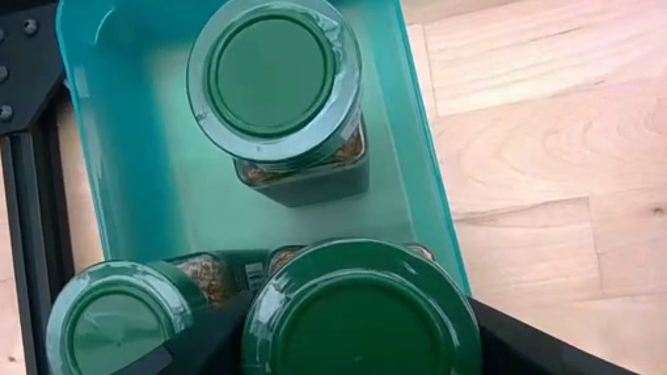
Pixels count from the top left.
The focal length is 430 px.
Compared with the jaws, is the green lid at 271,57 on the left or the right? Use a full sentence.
To line up with the green lid at 271,57, the gripper must shift left.
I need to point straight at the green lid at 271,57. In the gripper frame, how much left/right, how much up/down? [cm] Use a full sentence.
To center the green lid at 271,57 on the tool axis, the gripper moves 1.8 cm to the left and 6.2 cm up.
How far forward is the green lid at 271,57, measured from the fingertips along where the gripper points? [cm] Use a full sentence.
Counting only the direction the gripper points, the green lid at 271,57 is ahead of the jaw tips by 1.4 cm.
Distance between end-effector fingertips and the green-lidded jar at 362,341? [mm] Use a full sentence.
Distance from the claw tips to the green-lidded jar at 362,341 is estimated at 33 mm.
